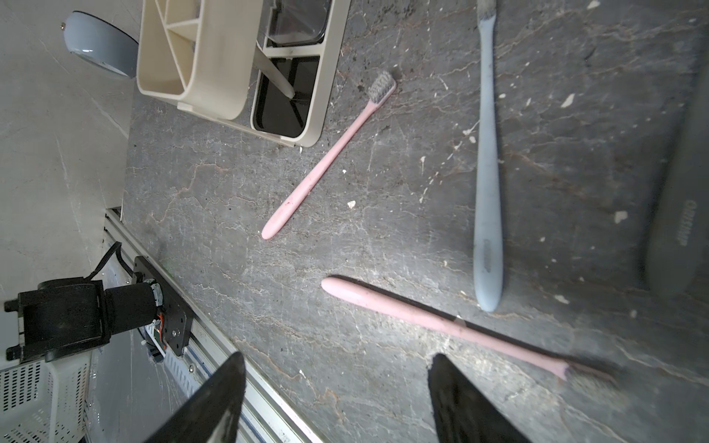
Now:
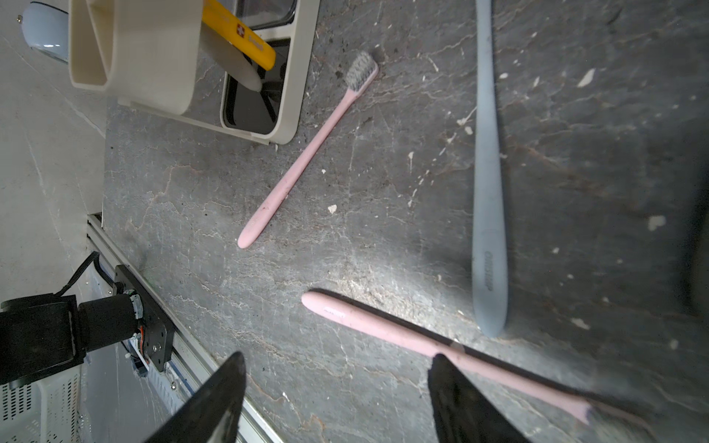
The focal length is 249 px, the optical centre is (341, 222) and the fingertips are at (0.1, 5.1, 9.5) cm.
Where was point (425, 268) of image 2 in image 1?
[433, 256]
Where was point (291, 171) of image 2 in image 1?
[314, 171]
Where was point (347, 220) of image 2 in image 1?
[365, 214]
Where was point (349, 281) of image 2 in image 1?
[365, 268]
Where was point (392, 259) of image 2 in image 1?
[404, 248]
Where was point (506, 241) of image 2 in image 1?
[502, 231]
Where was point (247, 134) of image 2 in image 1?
[276, 137]
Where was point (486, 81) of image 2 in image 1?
[488, 99]
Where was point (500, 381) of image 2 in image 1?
[495, 349]
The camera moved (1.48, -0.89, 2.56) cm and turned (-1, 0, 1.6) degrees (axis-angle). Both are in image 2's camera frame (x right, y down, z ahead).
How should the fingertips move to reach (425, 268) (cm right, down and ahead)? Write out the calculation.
Match in image 1: (433, 256)
Lens distortion: small
With the camera's turn undone = (433, 256) rotated by (1, 0, -1.6) degrees = (434, 249)
Parallax in y = 249 − 268 = -19 px
Pixels from centre = 249 − 222 = 27 px
Depth = (focal length × move down − pixels from centre × move ahead) / parallax = (249 × (-0.89) − 27 × 2.56) / (-19) = (-221.61 − 69.12) / (-19) = -290.73 / (-19) = 15.3 cm
Right of the camera = (x − centre x) × depth / focal length = (425 − 341) × 15.3 / 249 = 5.2 cm
Down from the camera = (y − centre y) × depth / focal length = (268 − 222) × 15.3 / 249 = 2.8 cm
Offset = (right, down, depth) − fingertips = (5.2, 2.8, 15.3) − (0.1, 5.1, 9.5) = (5.1, -2.3, 5.8) cm
Between the fingers? no
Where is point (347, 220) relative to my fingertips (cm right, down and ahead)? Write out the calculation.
Match in image 1: (365, 214)
Lens distortion: small
With the camera's turn undone = (365, 214) rotated by (1, 0, -1.6) degrees = (365, 209)
Parallax in x = 365 − 347 = 18 px
Pixels from centre = 365 − 341 = 24 px
Depth = (focal length × move right − pixels from centre × move ahead) / parallax = (249 × 1.48 − 24 × 2.56) / 18 = (368.52 − 61.44) / 18 = 307.08 / 18 = 17.1 cm
Right of the camera = (x − centre x) × depth / focal length = (347 − 341) × 17.1 / 249 = 0.4 cm
Down from the camera = (y − centre y) × depth / focal length = (220 − 222) × 17.1 / 249 = -0.1 cm
Offset = (right, down, depth) − fingertips = (0.4, -0.1, 17.1) − (0.1, 5.1, 9.5) = (0.3, -5.2, 7.6) cm
Between the fingers? no
